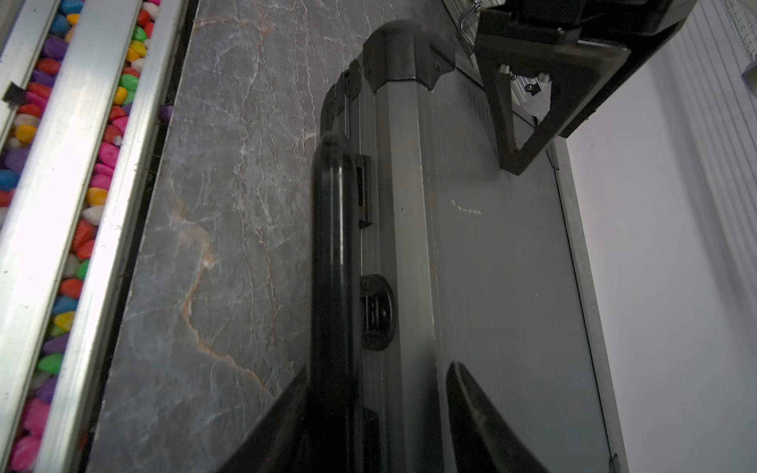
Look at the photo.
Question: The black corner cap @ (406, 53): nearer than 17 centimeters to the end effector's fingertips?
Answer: yes

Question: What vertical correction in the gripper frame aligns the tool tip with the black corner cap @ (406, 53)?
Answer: up 10.1 centimeters

